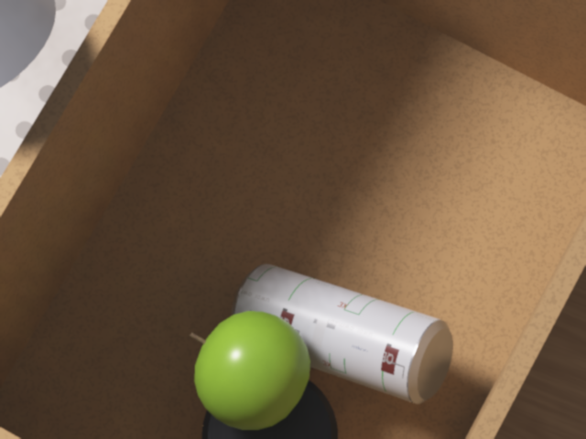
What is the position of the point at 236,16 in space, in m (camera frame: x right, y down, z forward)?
(-0.038, -0.137, 1.276)

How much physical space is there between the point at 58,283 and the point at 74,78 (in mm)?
223

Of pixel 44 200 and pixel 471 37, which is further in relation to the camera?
pixel 471 37

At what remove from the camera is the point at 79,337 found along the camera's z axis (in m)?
1.226

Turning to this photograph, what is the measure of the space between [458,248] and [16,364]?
0.972ft

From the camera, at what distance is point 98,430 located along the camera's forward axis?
1.212 meters

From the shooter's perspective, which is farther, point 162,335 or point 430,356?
point 162,335

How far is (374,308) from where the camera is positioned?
3.771ft

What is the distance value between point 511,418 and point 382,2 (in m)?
0.293

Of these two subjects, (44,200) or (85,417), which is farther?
(85,417)

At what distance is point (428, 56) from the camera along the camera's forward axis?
1267 millimetres

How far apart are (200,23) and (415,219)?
0.625 ft

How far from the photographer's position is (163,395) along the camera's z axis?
1217mm

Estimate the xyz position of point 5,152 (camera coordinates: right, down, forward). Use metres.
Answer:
(-0.192, -0.045, 1.259)

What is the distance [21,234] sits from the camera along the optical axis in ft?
3.546

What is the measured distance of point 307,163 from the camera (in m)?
1.251

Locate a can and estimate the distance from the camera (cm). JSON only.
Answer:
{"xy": [354, 332], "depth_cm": 114.2}

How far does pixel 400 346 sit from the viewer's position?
1127 mm
